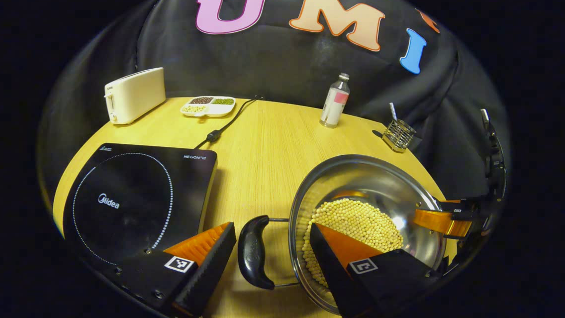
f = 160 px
Query: At what distance from the camera does the surface at (205, 64) appear?
[A] 222 mm [B] 452 mm [C] 53 mm [D] 108 mm
Result: B
Query: Less than 400 mm between the lens and the surface at (385, 242)?
[A] Yes [B] No
Result: A
Query: Estimate the distance that separates the surface at (357, 125) and the surface at (313, 120).
[A] 187 mm [B] 89 mm
Result: A
Query: Tell me the distance from the camera to the surface at (187, 216).
[A] 127 mm [B] 213 mm [C] 76 mm
Result: A
